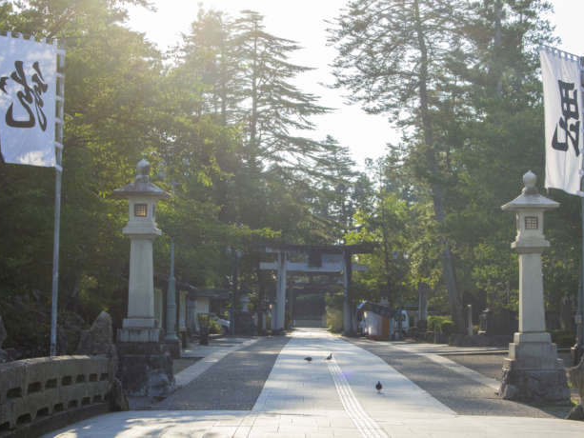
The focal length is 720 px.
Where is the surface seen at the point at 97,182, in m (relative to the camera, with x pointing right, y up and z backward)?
(-5.22, 0.99, -19.44)

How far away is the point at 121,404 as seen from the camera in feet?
38.6

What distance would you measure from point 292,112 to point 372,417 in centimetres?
3855

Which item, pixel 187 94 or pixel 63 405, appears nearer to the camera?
pixel 63 405

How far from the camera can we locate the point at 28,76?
12466 mm

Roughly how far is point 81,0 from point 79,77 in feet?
10.4

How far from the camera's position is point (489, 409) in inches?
484

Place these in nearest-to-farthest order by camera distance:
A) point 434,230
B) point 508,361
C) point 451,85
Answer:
1. point 508,361
2. point 434,230
3. point 451,85

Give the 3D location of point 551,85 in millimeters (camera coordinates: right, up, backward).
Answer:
(5144, 2657, -14199)

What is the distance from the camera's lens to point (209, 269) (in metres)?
35.9

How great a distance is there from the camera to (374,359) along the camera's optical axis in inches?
901

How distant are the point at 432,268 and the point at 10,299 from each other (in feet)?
80.5

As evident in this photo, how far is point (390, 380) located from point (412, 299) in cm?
3638

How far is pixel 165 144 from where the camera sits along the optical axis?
1848 cm

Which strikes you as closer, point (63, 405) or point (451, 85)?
point (63, 405)

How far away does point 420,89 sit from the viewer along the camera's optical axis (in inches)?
1442

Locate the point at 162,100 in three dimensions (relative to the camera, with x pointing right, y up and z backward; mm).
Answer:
(-3231, 2958, -18014)

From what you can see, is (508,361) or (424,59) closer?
(508,361)

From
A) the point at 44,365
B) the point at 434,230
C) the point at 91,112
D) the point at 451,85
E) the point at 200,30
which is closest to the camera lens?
the point at 44,365

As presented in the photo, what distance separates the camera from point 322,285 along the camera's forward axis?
6471cm

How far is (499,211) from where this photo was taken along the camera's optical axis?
22947 millimetres

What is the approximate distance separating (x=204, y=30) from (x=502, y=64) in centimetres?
2310

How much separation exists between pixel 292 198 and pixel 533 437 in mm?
38043
